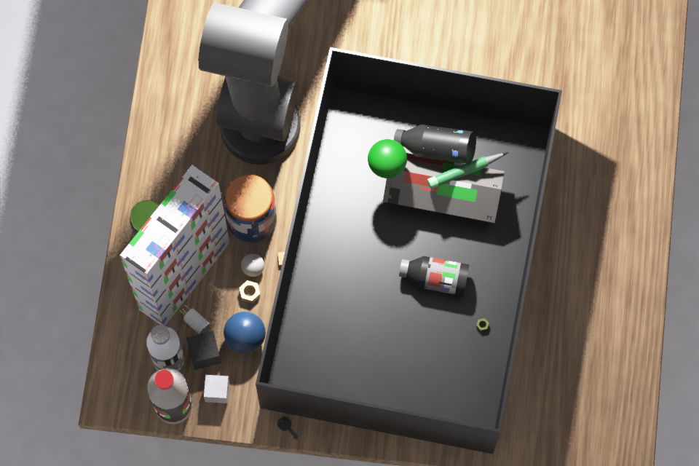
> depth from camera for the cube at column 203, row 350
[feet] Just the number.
11.1
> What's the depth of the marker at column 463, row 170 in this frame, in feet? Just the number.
11.2
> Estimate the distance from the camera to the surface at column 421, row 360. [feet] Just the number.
11.2
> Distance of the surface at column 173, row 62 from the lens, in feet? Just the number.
11.8
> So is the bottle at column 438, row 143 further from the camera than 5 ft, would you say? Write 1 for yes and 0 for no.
1
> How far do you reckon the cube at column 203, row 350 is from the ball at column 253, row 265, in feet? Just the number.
0.6
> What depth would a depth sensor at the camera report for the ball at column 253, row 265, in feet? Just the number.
11.3
